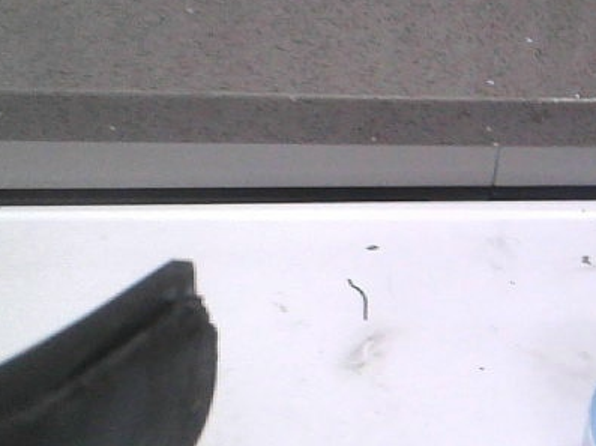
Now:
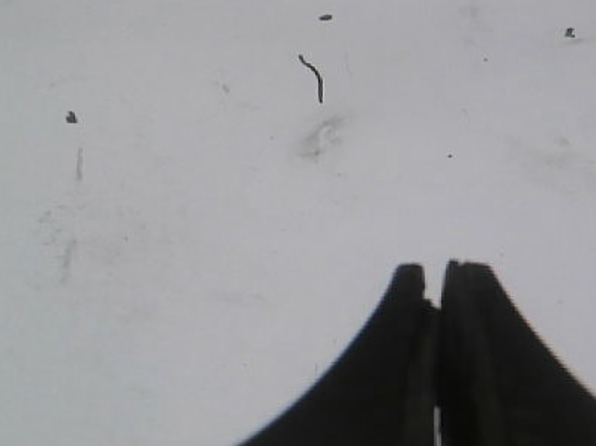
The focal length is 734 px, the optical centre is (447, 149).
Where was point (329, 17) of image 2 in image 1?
[375, 247]
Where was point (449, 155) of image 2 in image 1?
[481, 367]
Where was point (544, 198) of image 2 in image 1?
[570, 409]
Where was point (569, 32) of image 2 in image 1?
[585, 259]
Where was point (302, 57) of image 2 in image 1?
[350, 281]
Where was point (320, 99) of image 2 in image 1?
[365, 317]
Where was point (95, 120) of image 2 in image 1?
hidden
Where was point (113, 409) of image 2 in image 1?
out of view
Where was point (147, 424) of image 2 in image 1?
out of view
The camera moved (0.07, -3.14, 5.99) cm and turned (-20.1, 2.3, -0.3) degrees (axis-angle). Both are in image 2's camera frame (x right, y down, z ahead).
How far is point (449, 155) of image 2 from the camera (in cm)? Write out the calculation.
Same point in image 1: (481, 367)
Lens distortion: small
Without the rotation = (481, 367) rotated by (20.1, -2.3, 0.3) degrees = (450, 103)
Shift in y = 103 - 155 = -52 px
Pixels from centre = 103 - 149 = -46 px
Depth = (focal length × move down - pixels from centre × move ahead) / shift = (734 × (-3.14) - (-46) × 5.99) / (-52) = (-2304.76 - (-275.54)) / (-52) = -2029.22 / (-52) = 39.0 cm
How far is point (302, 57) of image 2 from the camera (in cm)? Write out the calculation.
Same point in image 1: (350, 281)
Lens distortion: small
Without the rotation = (350, 281) rotated by (20.1, -2.3, 0.3) degrees = (320, 20)
Shift in y = 20 - 57 = -37 px
Pixels from centre = 20 - 149 = -129 px
Depth = (focal length × move down - pixels from centre × move ahead) / shift = (734 × (-3.14) - (-129) × 5.99) / (-37) = (-2304.76 - (-772.71)) / (-37) = -1532.05 / (-37) = 41.4 cm
